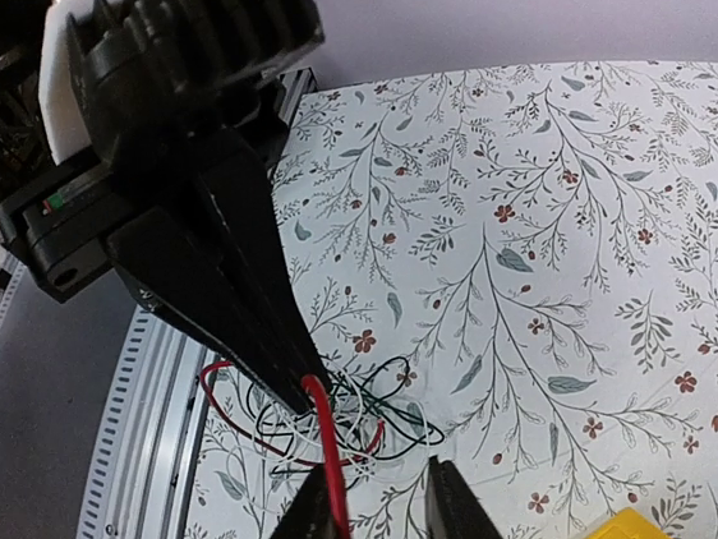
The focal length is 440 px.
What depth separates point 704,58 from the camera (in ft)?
1.413

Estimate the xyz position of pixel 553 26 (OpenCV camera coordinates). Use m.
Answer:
(0.253, -0.317, 0.468)

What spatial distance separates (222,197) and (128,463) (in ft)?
1.145

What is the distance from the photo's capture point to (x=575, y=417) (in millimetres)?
261

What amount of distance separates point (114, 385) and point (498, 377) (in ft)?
1.216

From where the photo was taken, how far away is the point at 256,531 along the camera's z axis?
0.282m

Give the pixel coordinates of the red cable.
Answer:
(330, 443)

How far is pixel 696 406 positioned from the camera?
0.756ft

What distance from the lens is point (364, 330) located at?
13.69 inches

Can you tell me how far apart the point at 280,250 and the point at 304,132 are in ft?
1.368

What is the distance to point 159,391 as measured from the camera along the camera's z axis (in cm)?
37.4

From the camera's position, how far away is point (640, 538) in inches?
6.69

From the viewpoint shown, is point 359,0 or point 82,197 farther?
point 359,0

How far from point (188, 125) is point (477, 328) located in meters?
0.258

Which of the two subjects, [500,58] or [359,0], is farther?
[500,58]

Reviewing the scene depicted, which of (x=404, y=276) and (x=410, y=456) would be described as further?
(x=404, y=276)

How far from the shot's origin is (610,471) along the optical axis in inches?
9.18

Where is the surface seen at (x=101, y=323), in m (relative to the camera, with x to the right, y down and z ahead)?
(-0.300, 0.065, 0.446)
